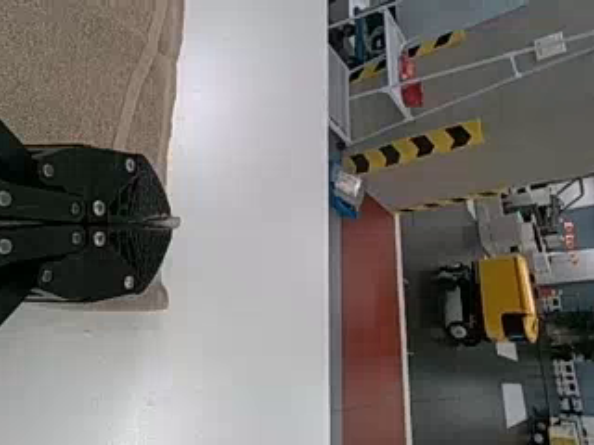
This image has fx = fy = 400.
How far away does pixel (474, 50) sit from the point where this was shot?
About 215 centimeters.
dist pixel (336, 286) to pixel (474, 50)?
It's about 148 centimeters.
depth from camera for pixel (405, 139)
219 centimeters from the camera.
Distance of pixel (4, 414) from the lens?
19 centimeters from the camera.
